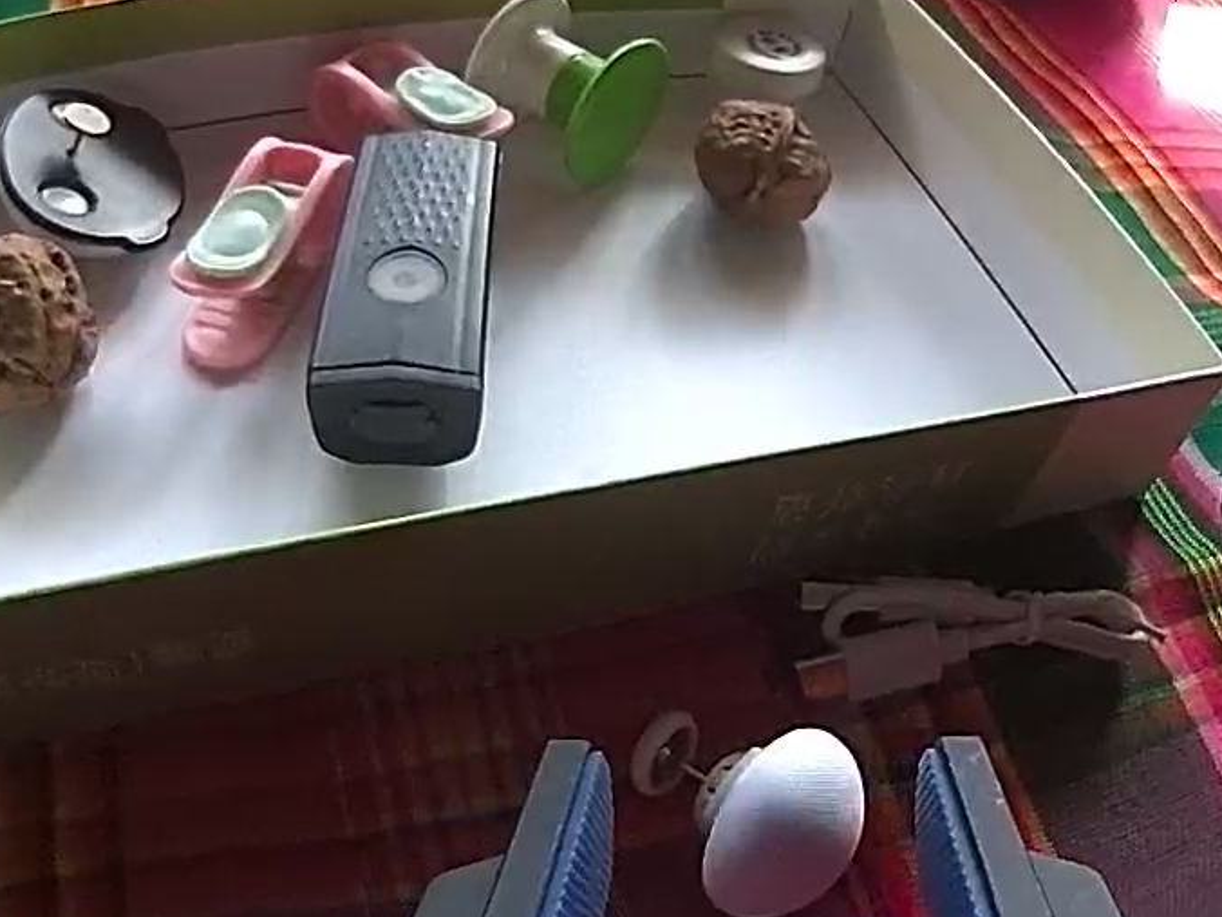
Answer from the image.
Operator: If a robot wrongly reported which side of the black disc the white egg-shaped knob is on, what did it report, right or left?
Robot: left
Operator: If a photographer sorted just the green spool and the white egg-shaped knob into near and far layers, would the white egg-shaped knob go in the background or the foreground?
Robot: the foreground
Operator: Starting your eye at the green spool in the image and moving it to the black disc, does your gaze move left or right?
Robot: left
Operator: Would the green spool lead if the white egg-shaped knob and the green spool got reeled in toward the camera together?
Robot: no
